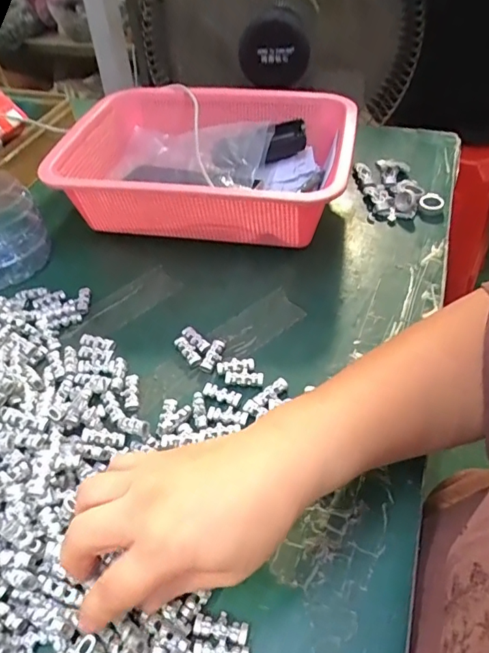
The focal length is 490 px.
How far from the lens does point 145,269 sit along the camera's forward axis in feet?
1.635

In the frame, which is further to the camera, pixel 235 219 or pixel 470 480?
pixel 235 219

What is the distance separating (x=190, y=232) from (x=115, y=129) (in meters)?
0.181

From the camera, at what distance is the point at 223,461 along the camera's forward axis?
0.250 metres

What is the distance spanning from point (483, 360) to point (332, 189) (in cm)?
20.8

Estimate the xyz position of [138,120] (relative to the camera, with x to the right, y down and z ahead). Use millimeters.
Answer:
(-130, -251, 605)

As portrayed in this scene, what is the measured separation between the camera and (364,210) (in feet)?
1.777

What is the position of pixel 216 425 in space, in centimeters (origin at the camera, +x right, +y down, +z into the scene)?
(-2.1, 7.3, 36.3)

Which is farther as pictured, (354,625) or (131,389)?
(131,389)

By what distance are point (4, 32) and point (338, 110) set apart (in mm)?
1664

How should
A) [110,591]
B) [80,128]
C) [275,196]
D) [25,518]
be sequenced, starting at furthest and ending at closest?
1. [80,128]
2. [275,196]
3. [25,518]
4. [110,591]

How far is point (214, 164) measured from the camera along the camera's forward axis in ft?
1.725

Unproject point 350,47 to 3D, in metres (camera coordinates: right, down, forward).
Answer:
(0.169, -0.443, 0.787)

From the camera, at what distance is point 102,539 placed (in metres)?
0.243

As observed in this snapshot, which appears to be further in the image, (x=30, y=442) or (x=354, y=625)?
(x=30, y=442)

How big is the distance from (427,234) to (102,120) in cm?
37.7

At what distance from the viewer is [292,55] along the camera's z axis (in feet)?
2.057

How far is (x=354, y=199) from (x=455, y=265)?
3.038 ft

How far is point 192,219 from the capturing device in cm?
48.7

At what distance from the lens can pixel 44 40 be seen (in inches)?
69.40

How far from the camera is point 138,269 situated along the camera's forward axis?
19.66 inches

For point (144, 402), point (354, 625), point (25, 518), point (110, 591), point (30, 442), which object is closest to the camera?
point (110, 591)

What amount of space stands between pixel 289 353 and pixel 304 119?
288 mm
